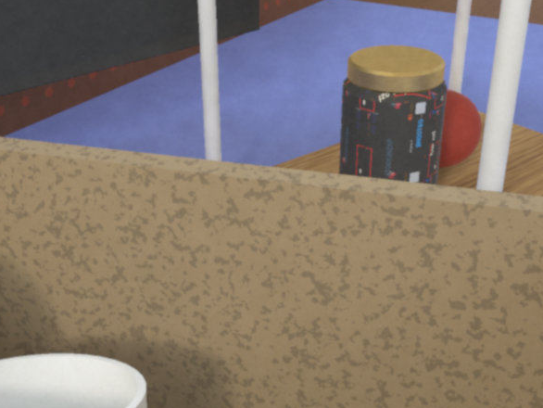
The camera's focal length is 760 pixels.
estimated depth of point <475, 94>:
86 cm
estimated depth of the jar at pixel <393, 114>:
52 cm
estimated depth of point <456, 286>:
30 cm
estimated depth of point <202, 354>:
35 cm
estimated depth of point <490, 111>:
37 cm
